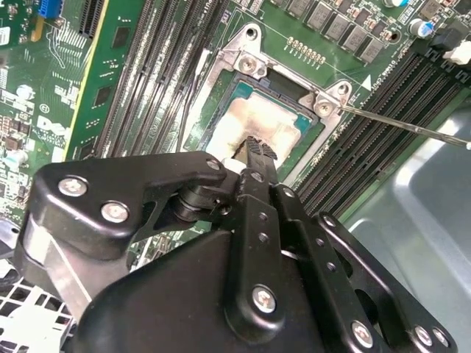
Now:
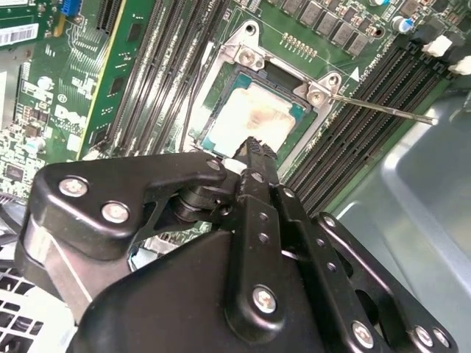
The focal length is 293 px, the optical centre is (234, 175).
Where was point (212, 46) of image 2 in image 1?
[209, 52]
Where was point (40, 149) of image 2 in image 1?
[22, 163]
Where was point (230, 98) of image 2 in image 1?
[229, 108]
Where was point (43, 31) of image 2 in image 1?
[16, 36]
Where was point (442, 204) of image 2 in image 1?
[465, 228]
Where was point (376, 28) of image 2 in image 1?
[391, 32]
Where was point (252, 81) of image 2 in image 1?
[253, 91]
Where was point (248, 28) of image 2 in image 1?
[249, 32]
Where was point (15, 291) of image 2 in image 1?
[0, 312]
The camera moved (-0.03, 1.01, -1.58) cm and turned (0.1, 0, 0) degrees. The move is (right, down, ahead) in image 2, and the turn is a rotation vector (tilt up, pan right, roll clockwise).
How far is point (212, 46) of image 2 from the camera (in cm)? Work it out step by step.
In image 1: (209, 52)
Lens distortion: small
Corrected for the turn = (209, 52) rotated by (-0.1, 0, 0) degrees = (209, 53)
Shift in y = 53 - 46 = 7 px, too small to triangulate
Depth by eye ≈ 15.9 cm
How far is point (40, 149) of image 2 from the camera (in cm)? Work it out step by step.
In image 1: (22, 163)
Lens distortion: small
Corrected for the turn = (22, 163) rotated by (-0.1, 0, 0) degrees = (22, 164)
Shift in x = 22 - 40 = -18 px
Pixels from centre = 22 - 234 = -212 px
Depth = (focal length · move right - pixels from centre · move ahead) / shift = (293 · (-0.03) - (-212) · (-1.58)) / (-18) = (-8.79 - 334.96) / (-18) = -343.75 / (-18) = 19.1 cm
